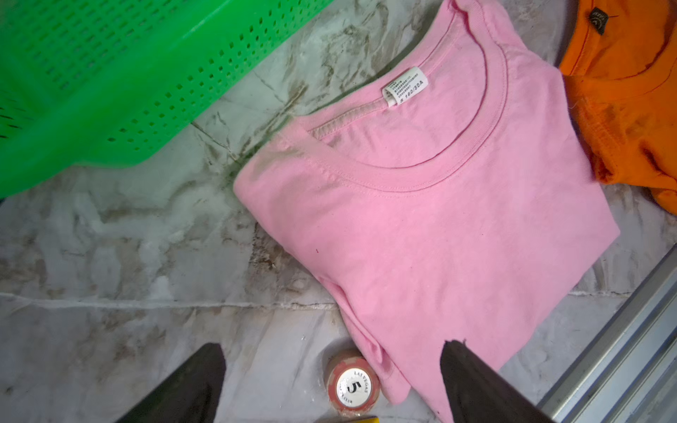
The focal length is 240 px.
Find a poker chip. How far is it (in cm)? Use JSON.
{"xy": [352, 386], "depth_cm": 17.2}
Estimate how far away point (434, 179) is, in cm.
19.3
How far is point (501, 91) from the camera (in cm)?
20.1
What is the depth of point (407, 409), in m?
0.192
